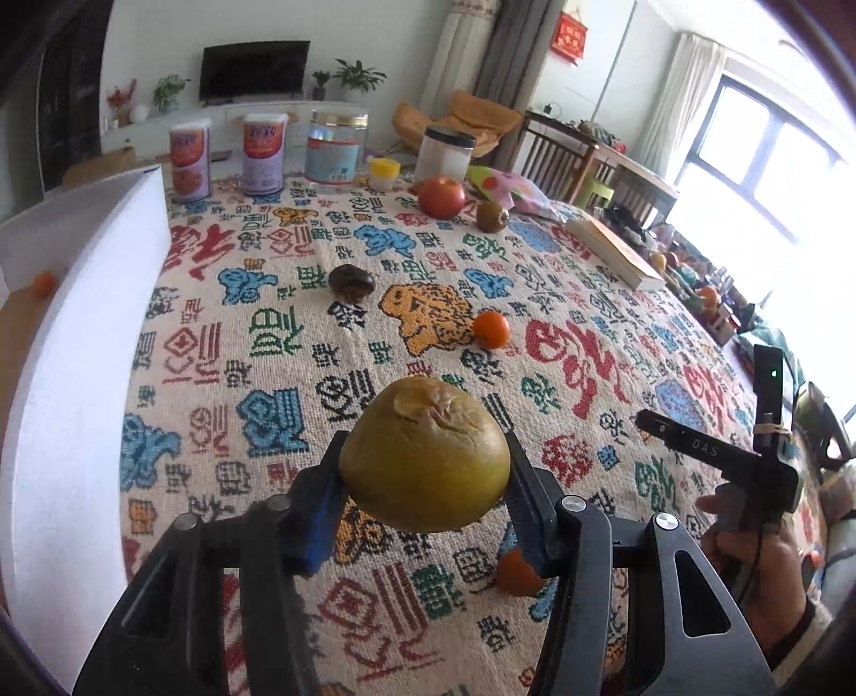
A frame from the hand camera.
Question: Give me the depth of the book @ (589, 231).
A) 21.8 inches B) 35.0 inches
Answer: A)

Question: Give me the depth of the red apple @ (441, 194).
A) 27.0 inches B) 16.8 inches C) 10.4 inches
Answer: B)

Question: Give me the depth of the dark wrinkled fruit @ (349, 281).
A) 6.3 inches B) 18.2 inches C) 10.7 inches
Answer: C)

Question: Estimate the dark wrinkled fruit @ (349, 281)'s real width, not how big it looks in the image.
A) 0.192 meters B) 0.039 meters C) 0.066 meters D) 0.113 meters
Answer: B)

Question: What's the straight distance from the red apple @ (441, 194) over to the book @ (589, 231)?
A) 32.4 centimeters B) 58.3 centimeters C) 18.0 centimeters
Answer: A)

